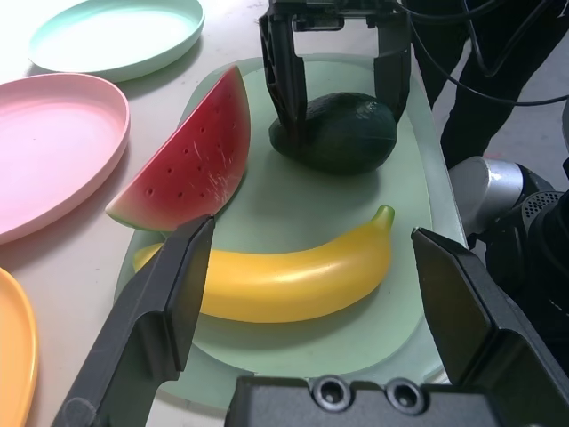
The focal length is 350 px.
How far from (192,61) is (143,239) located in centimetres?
22.1

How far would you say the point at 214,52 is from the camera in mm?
378

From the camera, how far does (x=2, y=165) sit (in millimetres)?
289

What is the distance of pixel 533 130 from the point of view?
48.90 inches

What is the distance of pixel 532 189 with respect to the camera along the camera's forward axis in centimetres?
45.1

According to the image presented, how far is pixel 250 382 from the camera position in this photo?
2.42 inches

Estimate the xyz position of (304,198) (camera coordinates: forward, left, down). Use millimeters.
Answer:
(251, -14, -13)

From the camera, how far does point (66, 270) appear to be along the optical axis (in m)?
0.233

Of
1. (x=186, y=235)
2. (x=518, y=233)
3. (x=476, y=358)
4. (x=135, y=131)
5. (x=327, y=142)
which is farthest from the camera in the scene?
(x=518, y=233)

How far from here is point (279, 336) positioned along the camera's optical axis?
0.641ft

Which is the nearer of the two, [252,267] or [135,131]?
[252,267]

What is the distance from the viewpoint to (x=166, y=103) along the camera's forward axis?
1.087 feet

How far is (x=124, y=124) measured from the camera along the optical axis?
0.990 feet

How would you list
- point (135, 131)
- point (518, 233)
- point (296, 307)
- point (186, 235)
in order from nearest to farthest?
point (186, 235) → point (296, 307) → point (135, 131) → point (518, 233)

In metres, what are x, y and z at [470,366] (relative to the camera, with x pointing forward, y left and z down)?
(0.085, -0.046, 0.037)

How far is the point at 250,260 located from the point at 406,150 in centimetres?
15.3

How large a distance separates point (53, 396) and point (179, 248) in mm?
157

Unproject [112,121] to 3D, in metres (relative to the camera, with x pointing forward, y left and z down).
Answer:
(0.314, 0.155, -0.086)

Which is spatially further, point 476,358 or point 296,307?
point 296,307

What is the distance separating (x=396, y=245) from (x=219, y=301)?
115 mm

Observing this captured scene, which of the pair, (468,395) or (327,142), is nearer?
(468,395)

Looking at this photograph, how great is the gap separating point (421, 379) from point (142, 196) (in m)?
0.170

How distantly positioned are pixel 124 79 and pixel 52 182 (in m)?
0.133
